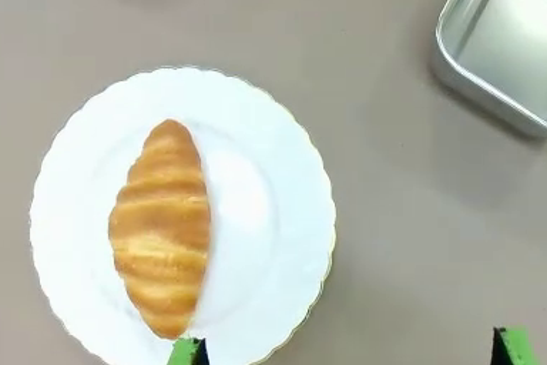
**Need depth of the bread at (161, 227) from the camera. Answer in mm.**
312

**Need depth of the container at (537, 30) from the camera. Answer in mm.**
378

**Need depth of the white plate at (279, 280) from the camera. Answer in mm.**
349

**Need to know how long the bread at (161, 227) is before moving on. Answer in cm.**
14.4

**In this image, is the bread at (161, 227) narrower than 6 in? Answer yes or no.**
yes

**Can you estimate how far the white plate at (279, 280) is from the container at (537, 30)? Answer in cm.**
28.3

